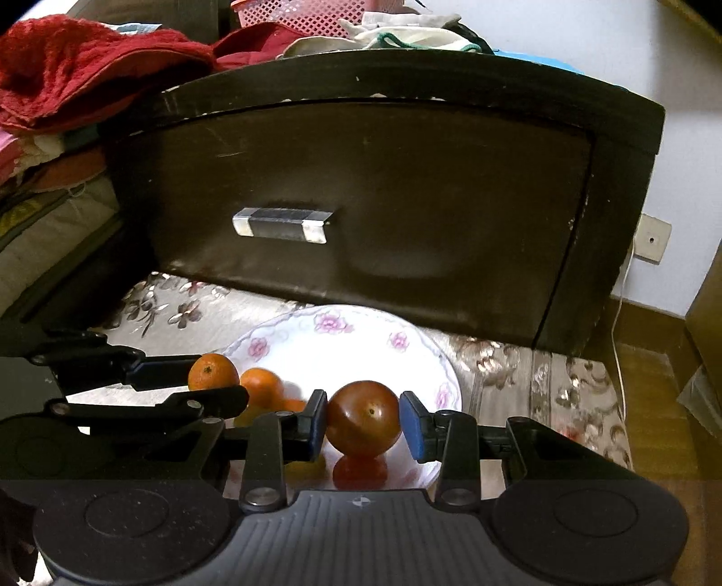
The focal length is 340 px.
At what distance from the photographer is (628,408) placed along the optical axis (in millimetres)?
492

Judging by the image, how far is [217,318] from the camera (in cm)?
32.2

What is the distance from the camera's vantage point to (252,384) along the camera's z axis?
22.1 centimetres

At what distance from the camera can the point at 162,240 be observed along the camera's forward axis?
13.81 inches

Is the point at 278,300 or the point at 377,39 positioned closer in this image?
the point at 377,39

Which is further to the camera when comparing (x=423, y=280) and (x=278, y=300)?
(x=278, y=300)

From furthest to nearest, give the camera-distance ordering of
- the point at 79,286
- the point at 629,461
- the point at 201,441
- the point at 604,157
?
the point at 79,286
the point at 629,461
the point at 604,157
the point at 201,441

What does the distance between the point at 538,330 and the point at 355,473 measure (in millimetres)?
188

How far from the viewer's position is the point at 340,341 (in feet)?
0.900

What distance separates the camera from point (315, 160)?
229mm

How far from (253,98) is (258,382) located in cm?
21.2

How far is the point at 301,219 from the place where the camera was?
250 mm

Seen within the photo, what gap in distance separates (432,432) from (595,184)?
7.48 inches

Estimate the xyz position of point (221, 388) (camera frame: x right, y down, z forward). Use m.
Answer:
(-0.072, 0.036, 0.155)

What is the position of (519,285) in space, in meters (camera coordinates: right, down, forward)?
(0.119, -0.025, 0.236)

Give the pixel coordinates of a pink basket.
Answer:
(299, 19)

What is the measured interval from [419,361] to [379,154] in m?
0.151

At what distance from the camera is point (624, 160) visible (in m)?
0.146

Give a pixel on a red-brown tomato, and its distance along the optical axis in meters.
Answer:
(363, 413), 0.128 meters
